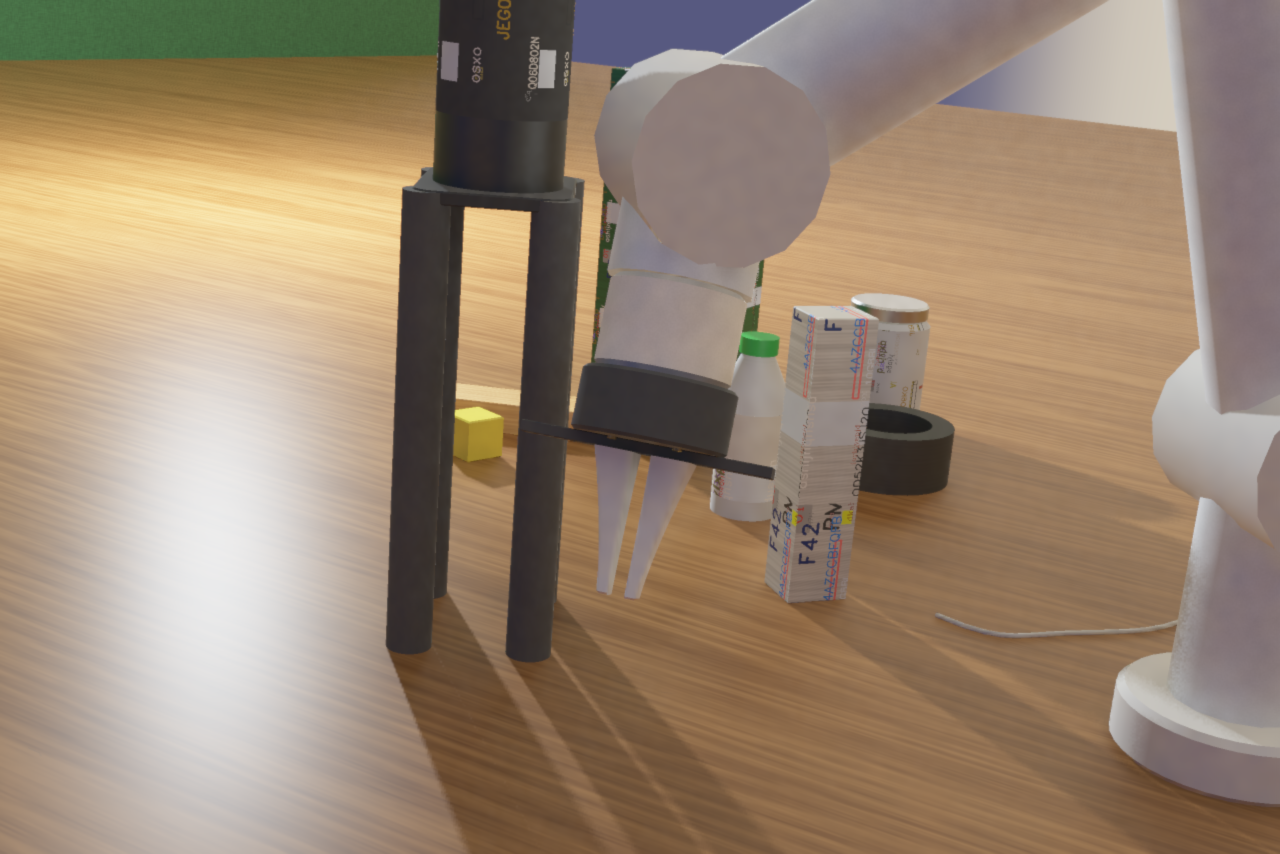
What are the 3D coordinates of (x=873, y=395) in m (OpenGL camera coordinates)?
(0.217, 0.029, -1.499)

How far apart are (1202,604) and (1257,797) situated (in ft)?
0.344

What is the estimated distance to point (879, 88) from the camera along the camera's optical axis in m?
0.779

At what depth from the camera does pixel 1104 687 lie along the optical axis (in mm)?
995

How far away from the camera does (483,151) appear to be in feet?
2.941

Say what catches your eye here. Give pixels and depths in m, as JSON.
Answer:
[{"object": "box", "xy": [820, 452], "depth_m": 1.061}]

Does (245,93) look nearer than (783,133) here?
No

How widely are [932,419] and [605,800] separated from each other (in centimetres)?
66.8

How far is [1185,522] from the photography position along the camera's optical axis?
1326 mm

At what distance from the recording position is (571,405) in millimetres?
1425

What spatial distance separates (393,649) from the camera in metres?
0.964

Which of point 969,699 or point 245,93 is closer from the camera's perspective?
point 969,699

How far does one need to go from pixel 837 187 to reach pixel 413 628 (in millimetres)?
2463

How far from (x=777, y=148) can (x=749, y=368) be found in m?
0.451

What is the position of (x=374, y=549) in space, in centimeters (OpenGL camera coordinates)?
(-18.5, -8.6, -112.5)

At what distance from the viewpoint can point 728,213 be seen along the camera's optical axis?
78.5 cm

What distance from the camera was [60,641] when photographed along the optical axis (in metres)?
0.943

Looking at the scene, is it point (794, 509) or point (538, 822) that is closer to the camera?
point (538, 822)
